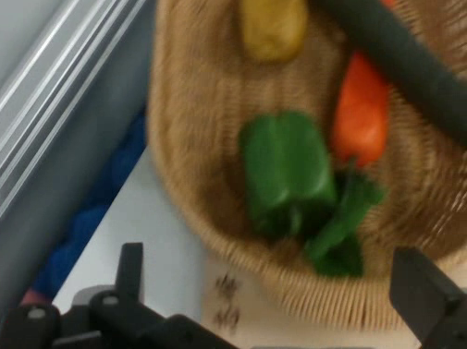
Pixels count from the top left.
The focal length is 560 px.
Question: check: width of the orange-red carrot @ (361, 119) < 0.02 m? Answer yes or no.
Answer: No

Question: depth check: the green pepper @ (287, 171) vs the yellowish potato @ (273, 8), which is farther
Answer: The yellowish potato

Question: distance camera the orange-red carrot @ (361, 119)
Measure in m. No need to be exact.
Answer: 0.43 m

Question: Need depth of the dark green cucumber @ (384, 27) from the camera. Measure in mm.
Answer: 436 mm

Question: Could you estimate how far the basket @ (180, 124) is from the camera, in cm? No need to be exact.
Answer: 46 cm

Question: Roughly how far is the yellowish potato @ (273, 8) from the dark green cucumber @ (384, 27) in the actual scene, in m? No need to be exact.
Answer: 0.09 m

